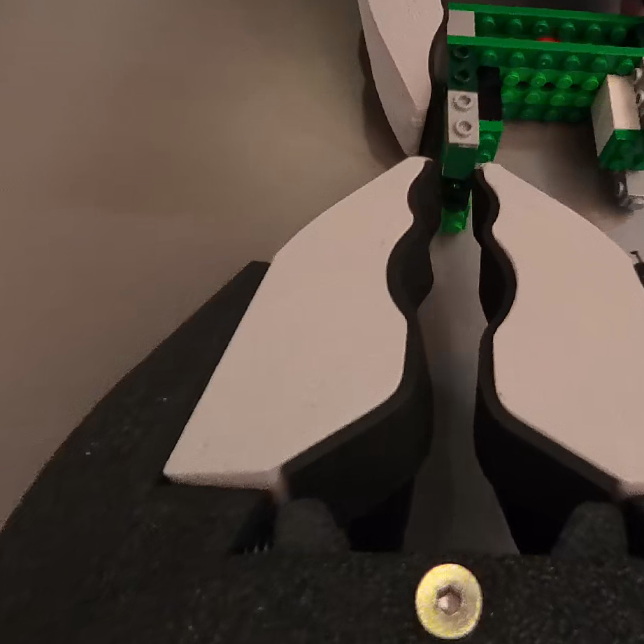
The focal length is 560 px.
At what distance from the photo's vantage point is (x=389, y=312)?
0.086 meters

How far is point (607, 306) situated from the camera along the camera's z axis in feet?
0.261

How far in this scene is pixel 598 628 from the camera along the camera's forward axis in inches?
1.95

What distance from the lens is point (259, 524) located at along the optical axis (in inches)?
2.70

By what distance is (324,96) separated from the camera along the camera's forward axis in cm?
18.0

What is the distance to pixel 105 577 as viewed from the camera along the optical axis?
6.6 cm

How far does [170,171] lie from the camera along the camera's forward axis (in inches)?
7.05

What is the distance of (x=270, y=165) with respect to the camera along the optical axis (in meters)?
0.176
